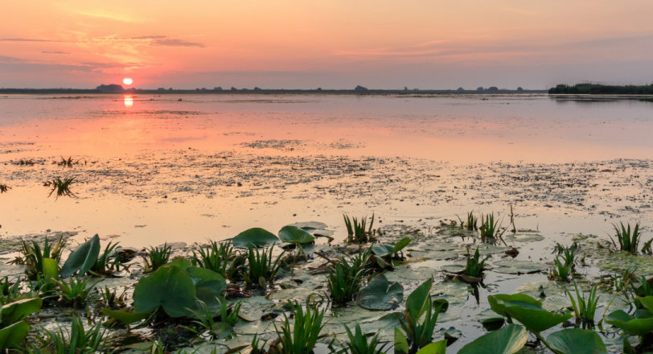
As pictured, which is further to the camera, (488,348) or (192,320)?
(192,320)

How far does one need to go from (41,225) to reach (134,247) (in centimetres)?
134

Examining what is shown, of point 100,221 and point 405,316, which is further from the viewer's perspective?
point 100,221

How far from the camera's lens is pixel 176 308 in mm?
2906

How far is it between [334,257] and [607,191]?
13.5ft

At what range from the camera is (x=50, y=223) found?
5.22 meters

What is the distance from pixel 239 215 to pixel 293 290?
7.01 ft

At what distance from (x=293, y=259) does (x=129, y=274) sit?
122 cm

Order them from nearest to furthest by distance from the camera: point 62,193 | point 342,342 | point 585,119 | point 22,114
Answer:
point 342,342 → point 62,193 → point 585,119 → point 22,114

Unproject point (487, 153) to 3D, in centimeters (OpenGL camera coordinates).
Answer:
(305, 43, -1030)

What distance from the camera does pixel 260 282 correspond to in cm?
354

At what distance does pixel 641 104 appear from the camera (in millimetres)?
31042

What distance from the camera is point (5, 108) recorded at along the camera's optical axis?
32.8 m

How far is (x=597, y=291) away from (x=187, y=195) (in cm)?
468

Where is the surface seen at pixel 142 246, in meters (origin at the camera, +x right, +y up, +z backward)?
(-1.54, -0.59, -4.47)

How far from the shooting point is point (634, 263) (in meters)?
3.93

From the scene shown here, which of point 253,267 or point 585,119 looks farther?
point 585,119

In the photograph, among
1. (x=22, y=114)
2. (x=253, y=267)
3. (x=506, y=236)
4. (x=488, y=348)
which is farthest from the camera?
(x=22, y=114)

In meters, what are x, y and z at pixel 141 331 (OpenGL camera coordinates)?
(-1.03, -0.85, -2.91)

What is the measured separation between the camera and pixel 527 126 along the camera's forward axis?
16582mm

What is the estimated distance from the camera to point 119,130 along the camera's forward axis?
16.3m

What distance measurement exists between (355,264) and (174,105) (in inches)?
1512

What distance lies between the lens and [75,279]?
3507 millimetres
